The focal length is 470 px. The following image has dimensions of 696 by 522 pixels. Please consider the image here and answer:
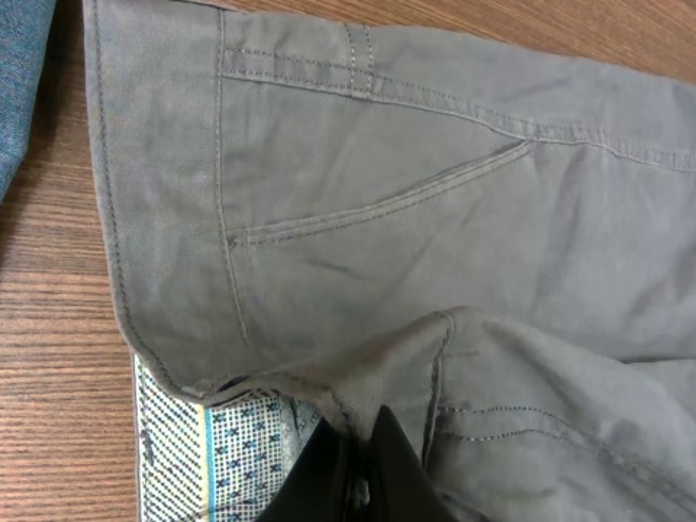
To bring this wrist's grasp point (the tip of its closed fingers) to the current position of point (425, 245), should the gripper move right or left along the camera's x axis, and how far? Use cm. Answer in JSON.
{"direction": "right", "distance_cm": 3.0}

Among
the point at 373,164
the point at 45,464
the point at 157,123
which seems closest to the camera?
the point at 45,464

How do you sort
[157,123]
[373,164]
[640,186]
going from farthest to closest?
[640,186], [373,164], [157,123]

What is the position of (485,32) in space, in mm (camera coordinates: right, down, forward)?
(69, -115, 234)

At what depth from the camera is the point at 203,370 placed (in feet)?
0.510

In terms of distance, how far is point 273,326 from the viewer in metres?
0.169

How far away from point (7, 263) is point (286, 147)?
0.312 feet

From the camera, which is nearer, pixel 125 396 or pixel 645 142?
pixel 125 396

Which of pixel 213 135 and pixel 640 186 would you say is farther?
pixel 640 186

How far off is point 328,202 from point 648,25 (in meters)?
0.273

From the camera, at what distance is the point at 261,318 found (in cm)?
16.7

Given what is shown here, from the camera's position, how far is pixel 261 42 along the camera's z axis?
17.4 cm

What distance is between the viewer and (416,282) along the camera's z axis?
0.625 ft

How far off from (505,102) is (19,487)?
236 mm

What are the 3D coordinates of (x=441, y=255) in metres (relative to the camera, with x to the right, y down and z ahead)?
(0.039, -0.002, 0.197)

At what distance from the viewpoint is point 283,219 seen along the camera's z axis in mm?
174

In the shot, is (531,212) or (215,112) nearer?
(215,112)

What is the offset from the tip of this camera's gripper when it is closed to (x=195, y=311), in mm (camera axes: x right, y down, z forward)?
(-53, -17, 63)

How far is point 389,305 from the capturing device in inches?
7.31

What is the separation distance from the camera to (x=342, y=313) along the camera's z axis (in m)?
0.179

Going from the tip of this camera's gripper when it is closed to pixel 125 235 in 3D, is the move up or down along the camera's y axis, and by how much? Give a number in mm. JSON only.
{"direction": "up", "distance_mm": 42}

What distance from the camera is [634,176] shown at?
250 millimetres

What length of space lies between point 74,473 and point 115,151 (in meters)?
0.098

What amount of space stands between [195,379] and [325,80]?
0.121 metres

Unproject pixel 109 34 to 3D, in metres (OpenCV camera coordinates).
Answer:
(-0.076, -0.072, 0.152)

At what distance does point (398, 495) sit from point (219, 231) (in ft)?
0.403

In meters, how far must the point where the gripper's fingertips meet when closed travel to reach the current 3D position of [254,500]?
0.078
